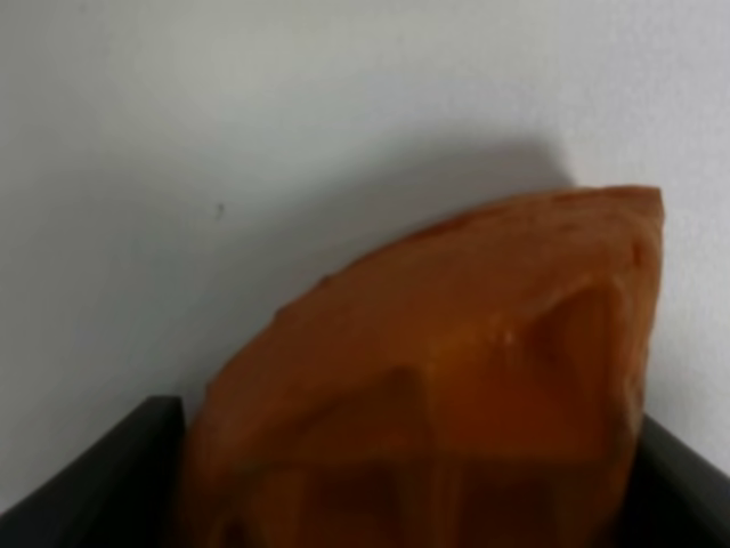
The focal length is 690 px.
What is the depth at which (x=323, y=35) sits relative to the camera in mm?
102

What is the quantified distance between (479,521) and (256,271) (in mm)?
52

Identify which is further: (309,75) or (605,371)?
(309,75)

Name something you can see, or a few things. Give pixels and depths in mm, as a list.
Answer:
- wedge [456,377]: 80 mm

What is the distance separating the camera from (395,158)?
0.11 metres

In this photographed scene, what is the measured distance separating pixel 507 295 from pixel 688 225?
0.141 feet

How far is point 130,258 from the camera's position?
0.370 ft

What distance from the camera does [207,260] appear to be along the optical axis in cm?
11.2

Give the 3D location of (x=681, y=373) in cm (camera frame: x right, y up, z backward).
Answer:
(5.1, -1.6, -11.4)

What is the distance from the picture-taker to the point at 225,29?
0.10 metres

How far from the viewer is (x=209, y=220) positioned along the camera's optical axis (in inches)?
4.36

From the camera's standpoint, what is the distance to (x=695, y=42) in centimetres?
10.0

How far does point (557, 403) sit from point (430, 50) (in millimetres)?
53

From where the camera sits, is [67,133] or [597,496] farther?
[67,133]

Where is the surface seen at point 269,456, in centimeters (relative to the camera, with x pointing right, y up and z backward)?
(-1.1, -2.1, -7.9)

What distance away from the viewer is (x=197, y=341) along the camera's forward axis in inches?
4.57

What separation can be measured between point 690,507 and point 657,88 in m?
0.06
